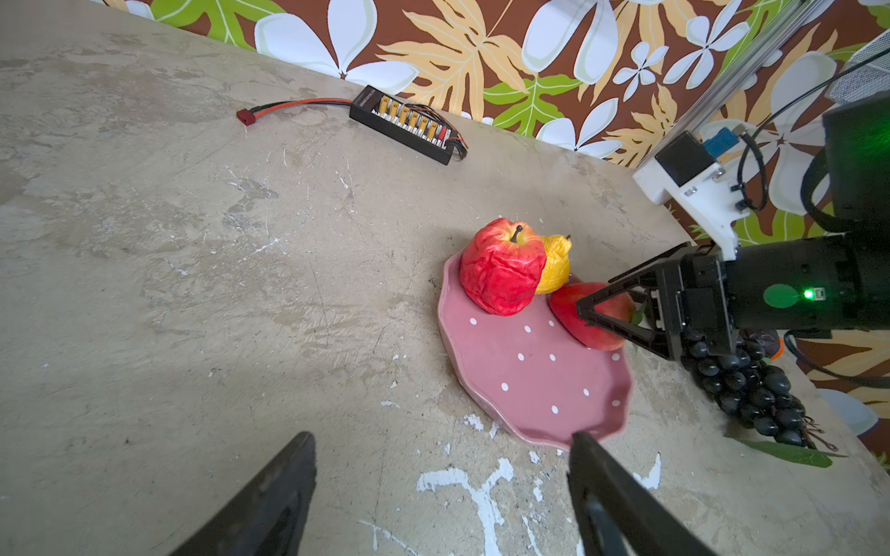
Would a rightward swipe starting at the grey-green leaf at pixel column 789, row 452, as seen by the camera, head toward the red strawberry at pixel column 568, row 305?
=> no
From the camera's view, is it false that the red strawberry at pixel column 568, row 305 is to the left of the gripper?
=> yes
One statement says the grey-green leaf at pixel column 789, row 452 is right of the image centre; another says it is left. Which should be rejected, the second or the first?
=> the second
